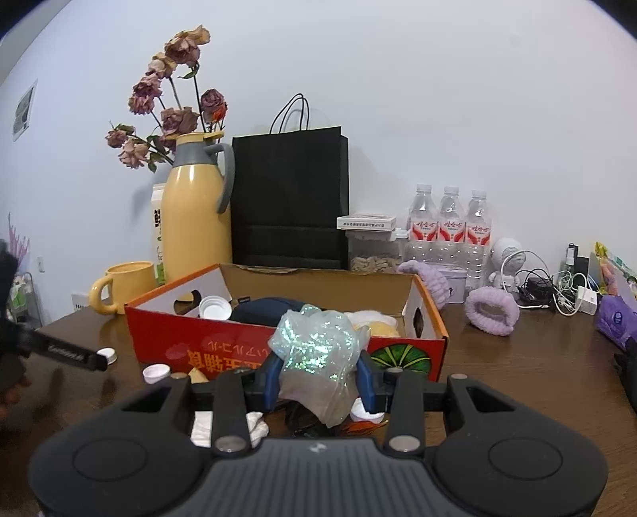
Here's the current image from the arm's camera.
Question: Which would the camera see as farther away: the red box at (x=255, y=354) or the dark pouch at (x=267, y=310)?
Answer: The dark pouch.

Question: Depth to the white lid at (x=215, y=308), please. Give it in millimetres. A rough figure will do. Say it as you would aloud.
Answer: Three hundred forty-nine millimetres.

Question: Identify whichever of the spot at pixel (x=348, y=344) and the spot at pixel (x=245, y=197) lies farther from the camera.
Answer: The spot at pixel (x=245, y=197).

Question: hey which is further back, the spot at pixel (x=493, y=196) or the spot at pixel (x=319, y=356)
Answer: The spot at pixel (x=493, y=196).

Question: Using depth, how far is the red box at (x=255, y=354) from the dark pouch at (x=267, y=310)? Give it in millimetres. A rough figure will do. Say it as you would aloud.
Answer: Eighty-six millimetres.

